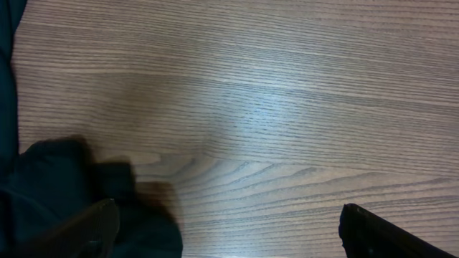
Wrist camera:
> In this wrist-cam shot, is the cloth at pixel column 53, row 182 on the left or the right side of the fingers?
left
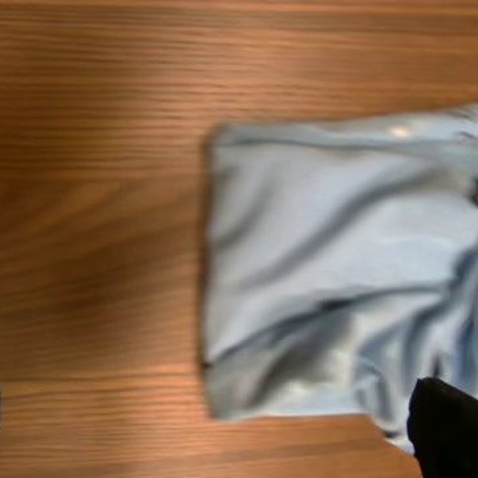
> In this wrist-cam shot, is the cloth at pixel column 418, row 233 on the left or the right side of the fingers?
right
